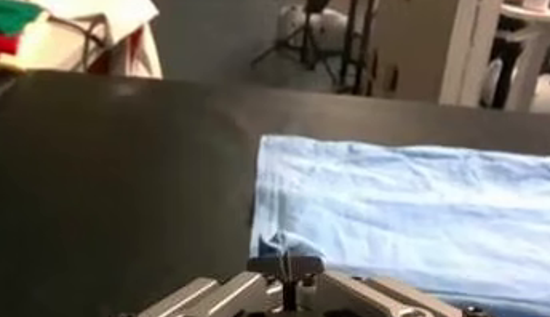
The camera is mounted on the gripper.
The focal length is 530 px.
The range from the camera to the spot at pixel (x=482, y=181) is 0.46 m.
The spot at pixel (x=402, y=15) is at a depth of 1.67 m.
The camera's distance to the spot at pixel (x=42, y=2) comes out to 0.92 m.
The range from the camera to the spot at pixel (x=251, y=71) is 3.29 m.
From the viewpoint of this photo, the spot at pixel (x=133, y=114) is 0.53 m away.
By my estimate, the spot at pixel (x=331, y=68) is 3.54 m from the camera.
